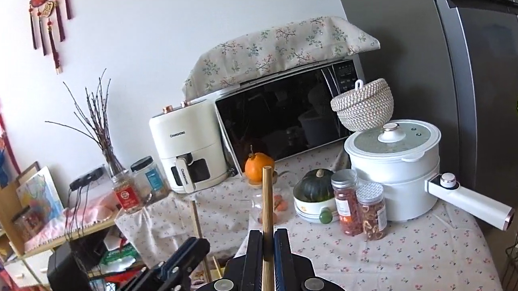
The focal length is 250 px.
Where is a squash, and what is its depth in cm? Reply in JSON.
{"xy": [315, 187], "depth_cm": 60.9}
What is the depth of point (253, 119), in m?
0.712
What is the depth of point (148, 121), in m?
0.966
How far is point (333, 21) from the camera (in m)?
0.611
